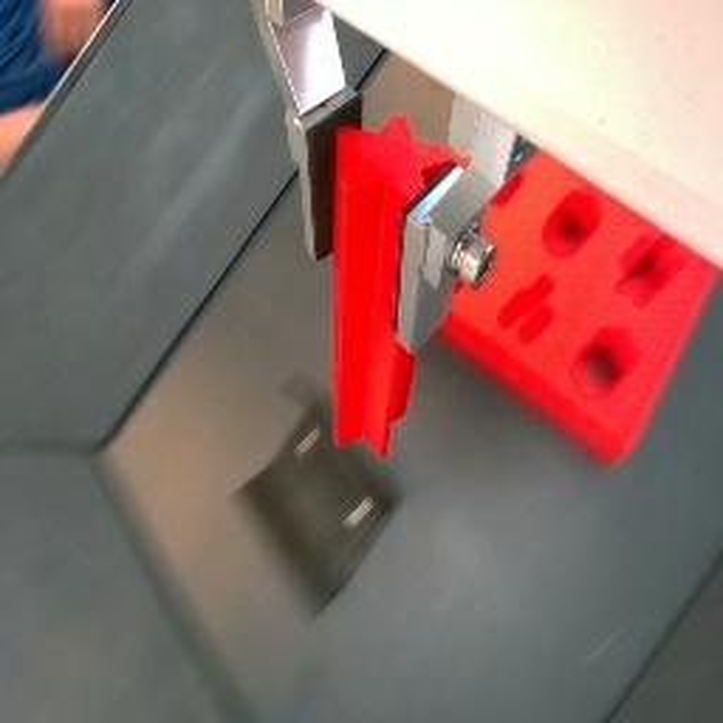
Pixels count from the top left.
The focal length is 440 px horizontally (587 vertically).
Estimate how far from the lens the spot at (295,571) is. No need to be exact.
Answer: 405 millimetres.
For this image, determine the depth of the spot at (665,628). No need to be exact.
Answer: 352 millimetres.
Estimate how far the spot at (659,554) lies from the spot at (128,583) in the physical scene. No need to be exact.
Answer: 502 millimetres.
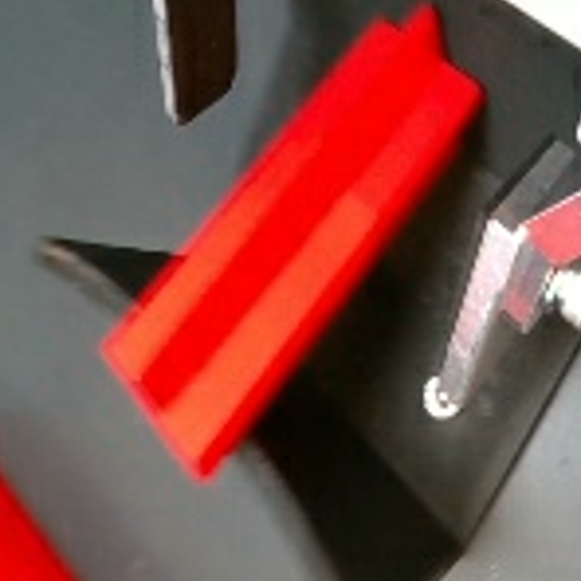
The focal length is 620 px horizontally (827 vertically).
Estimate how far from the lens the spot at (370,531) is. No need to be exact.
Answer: 152 millimetres.
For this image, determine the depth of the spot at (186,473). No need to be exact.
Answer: 241 millimetres.
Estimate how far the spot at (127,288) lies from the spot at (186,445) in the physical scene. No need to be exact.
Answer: 57 millimetres.
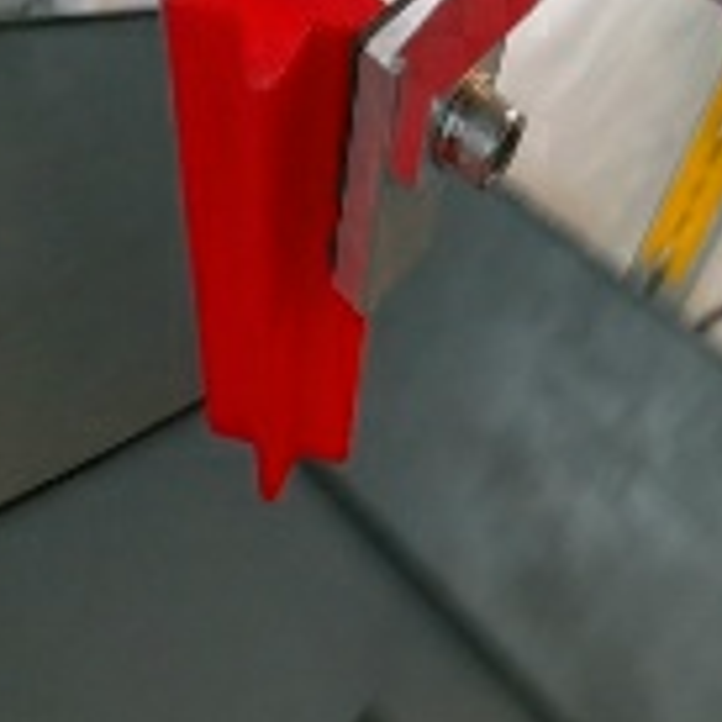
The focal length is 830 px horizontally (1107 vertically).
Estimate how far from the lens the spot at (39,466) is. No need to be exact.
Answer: 476 millimetres.
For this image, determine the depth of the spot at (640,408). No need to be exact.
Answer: 552 millimetres.
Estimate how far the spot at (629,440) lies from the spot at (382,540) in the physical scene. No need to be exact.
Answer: 161 millimetres.
